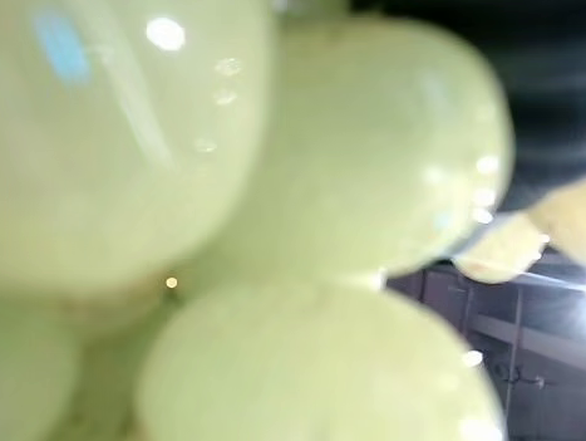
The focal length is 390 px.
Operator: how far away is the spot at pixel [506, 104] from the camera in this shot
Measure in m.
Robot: 0.080 meters.
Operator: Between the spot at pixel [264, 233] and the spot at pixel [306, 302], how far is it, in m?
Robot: 0.013 meters.
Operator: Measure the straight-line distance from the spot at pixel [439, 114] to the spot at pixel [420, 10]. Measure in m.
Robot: 0.023 meters.
